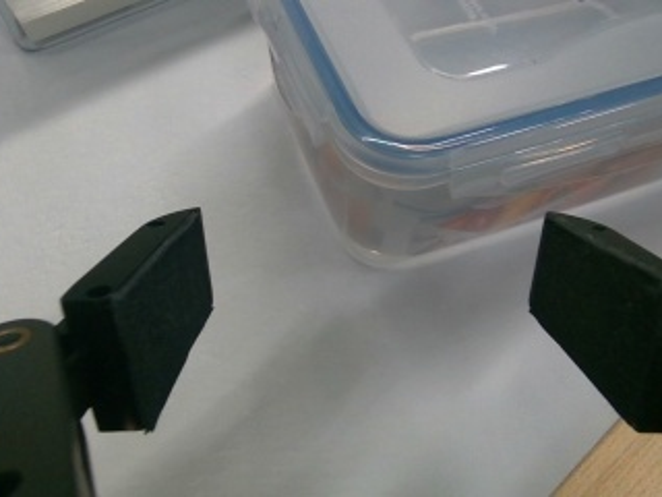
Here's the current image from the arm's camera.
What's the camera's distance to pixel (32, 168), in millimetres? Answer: ~177 millimetres
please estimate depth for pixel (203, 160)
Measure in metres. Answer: ~0.18 metres
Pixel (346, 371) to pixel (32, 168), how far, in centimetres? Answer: ~14 centimetres
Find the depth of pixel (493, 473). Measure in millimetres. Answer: ~126 millimetres
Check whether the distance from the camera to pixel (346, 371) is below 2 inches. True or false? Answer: false
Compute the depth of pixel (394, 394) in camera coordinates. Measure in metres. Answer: ~0.14 metres
